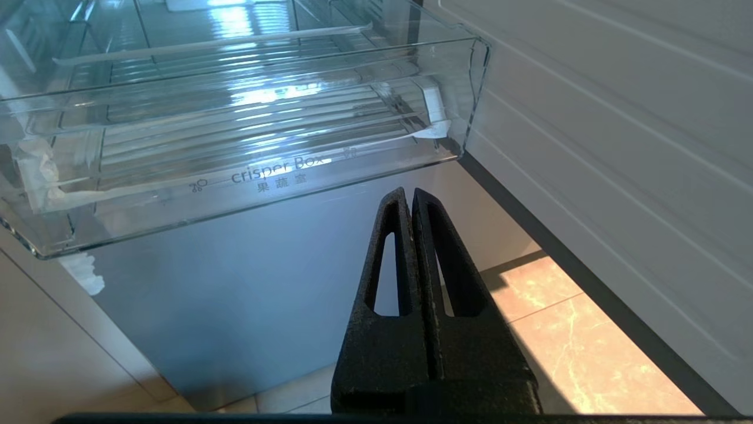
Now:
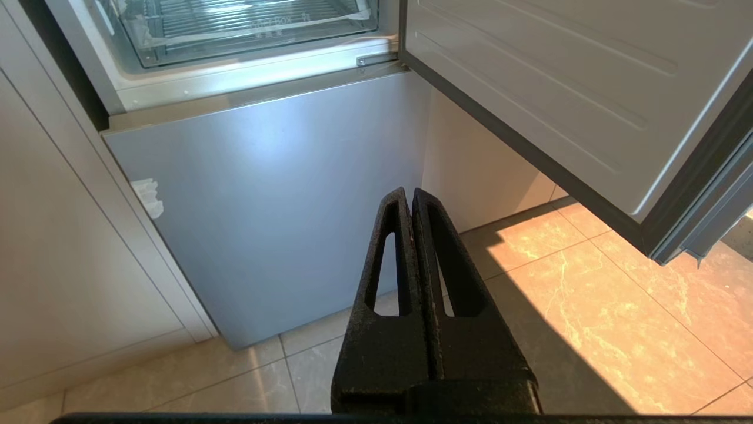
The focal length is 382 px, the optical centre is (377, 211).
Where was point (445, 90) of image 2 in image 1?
[462, 160]
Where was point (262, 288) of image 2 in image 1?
[234, 353]
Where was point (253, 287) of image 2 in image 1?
[223, 353]
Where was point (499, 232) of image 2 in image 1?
[503, 274]
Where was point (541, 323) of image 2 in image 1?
[548, 386]
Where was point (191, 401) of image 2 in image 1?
out of view
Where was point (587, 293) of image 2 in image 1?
[599, 351]
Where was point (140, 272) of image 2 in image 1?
[86, 339]
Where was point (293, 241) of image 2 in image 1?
[271, 305]
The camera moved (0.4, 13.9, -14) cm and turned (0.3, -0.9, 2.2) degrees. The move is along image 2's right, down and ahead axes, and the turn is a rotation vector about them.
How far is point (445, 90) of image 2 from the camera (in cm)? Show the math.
Match in image 1: (462, 160)
Lens distortion: small
Corrected for the turn = (462, 160) rotated by (-0.3, 0.9, -2.2) degrees = (466, 159)
Disparity in y = 159 − 90 = 69 px
Pixels from centre = 159 − 211 = -52 px
Depth = (focal length × move down − pixels from centre × move ahead) / disparity = (382 × 13.9 − (-52) × (-14)) / 69 = (5309.8 − 728) / 69 = 4581.8 / 69 = 66.4 cm
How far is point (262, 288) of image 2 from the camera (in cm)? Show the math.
Match in image 1: (234, 353)
Lens distortion: small
Corrected for the turn = (234, 353) rotated by (-0.3, 0.9, -2.2) degrees = (246, 360)
Disparity in y = 360 − 288 = 72 px
Pixels from centre = 360 − 211 = 149 px
Depth = (focal length × move down − pixels from centre × move ahead) / disparity = (382 × 13.9 − 149 × (-14)) / 72 = (5309.8 − (-2086)) / 72 = 7395.8 / 72 = 102.7 cm
